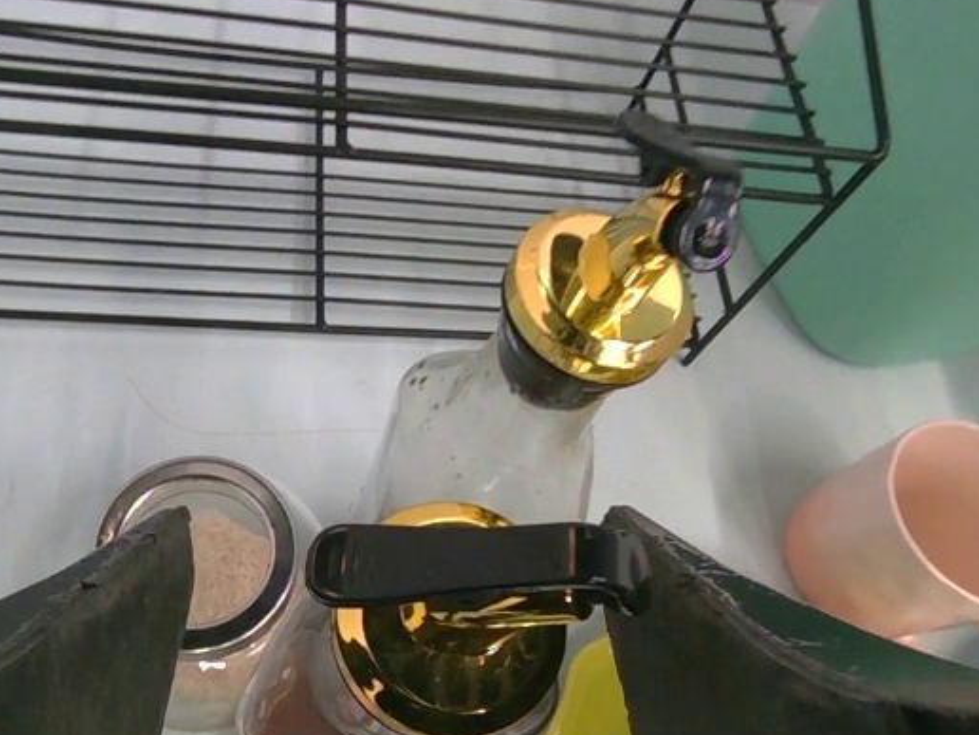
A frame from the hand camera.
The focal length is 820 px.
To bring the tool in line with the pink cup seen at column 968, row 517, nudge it right.
